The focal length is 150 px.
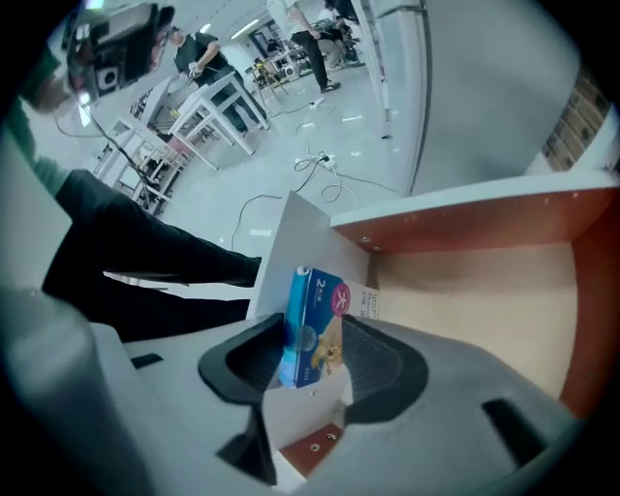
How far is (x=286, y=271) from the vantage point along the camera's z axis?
11.3cm

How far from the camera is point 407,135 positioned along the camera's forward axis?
35.3 cm

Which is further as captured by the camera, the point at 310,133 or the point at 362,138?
the point at 310,133

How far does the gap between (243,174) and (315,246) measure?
150.2 centimetres

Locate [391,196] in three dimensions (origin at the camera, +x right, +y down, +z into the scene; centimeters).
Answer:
(40.7, -23.1, 65.6)

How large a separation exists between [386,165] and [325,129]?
26.79 inches

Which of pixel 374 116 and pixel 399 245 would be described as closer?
pixel 399 245

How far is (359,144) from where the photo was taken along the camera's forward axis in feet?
2.77

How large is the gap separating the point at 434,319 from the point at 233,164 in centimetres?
201.6

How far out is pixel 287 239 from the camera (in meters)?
0.12

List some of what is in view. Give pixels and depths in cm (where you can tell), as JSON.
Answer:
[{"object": "open drawer", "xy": [504, 310]}, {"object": "small blue box", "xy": [315, 307], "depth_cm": 10.0}, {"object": "white printed card", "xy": [374, 302], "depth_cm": 17.1}]

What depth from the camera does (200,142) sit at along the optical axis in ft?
8.49

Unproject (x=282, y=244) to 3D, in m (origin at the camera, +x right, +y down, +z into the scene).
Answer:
(-0.022, 0.002, 0.114)

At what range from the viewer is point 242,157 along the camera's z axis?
1.47m

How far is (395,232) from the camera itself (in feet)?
0.44

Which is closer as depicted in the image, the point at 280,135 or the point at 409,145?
the point at 409,145

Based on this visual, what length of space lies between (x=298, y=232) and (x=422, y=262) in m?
0.16

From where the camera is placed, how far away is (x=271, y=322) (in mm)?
95
